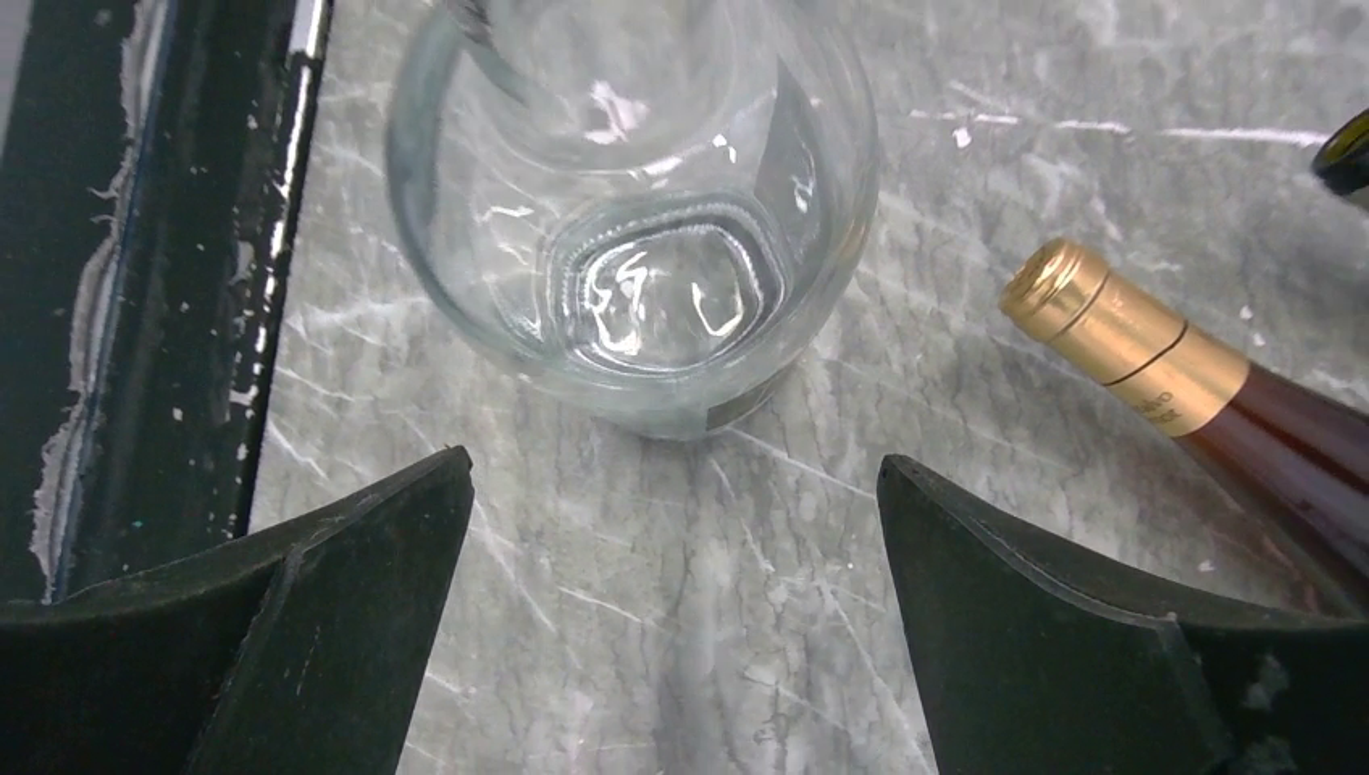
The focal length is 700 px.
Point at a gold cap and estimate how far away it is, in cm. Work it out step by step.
Pixel: (1080, 310)
Edges: (1024, 264), (1151, 361)
Size in pixels = √((1151 - 1024)² + (361 - 264)²) = 160 px
Physical size ≈ 4.4 cm
Distance from the camera = focal length · physical size / size in pixels = 700 · 4.4 / 160 = 19.3 cm
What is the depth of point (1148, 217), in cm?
26.1
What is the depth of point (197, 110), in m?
0.278
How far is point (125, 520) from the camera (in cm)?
25.8
